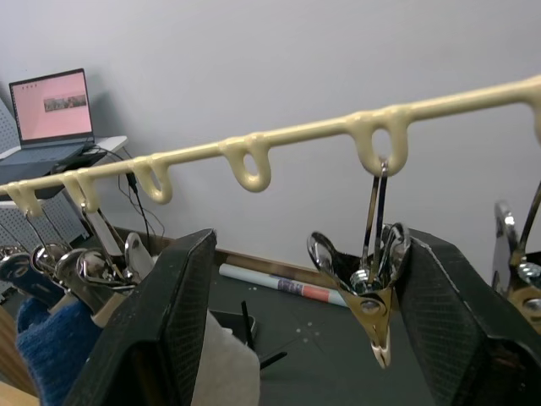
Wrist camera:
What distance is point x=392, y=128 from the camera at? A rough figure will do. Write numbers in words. Nine centimetres
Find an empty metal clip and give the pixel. x=372, y=293
